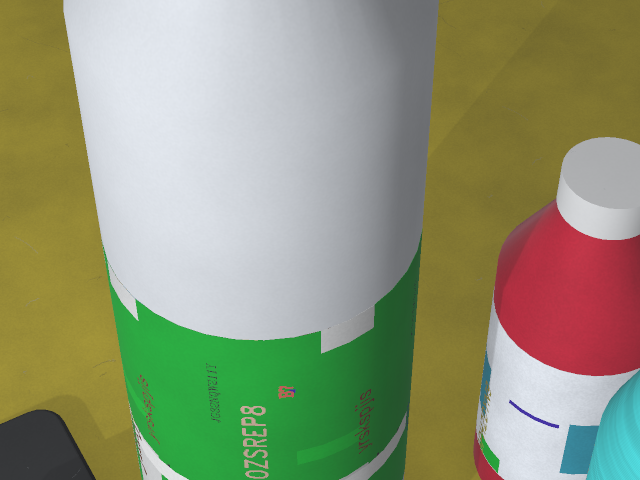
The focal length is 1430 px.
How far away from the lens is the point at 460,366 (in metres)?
0.55

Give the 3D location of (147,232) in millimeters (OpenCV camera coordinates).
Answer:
(-42, -2, 346)

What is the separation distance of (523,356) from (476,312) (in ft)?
0.40

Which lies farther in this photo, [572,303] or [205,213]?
[572,303]

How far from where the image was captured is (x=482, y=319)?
569 mm

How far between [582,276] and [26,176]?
0.29 m

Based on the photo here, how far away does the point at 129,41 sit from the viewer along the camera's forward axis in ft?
1.02

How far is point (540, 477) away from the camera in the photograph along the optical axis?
48.6 cm

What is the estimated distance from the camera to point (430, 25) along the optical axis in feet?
1.07

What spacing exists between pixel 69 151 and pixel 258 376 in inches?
11.30

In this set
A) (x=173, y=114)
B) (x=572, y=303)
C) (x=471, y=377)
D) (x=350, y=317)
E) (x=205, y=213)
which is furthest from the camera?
(x=471, y=377)

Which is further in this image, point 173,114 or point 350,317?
point 350,317

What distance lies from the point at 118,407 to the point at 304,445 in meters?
0.16

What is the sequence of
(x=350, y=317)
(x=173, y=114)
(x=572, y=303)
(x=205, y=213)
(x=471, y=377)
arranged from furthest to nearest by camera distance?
(x=471, y=377) → (x=572, y=303) → (x=350, y=317) → (x=205, y=213) → (x=173, y=114)

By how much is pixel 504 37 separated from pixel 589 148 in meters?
0.27

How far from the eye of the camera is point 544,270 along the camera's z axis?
43.3 cm

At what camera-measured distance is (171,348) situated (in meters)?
0.38

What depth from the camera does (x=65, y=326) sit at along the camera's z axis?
0.57m

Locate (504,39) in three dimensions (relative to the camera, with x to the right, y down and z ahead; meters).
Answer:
(0.088, -0.096, 0.687)

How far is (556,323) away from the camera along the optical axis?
17.02 inches

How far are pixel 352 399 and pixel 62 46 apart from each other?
34.6 cm

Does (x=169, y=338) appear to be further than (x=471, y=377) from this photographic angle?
No

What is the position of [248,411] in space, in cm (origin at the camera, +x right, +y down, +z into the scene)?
(-1.9, 4.6, 38.6)
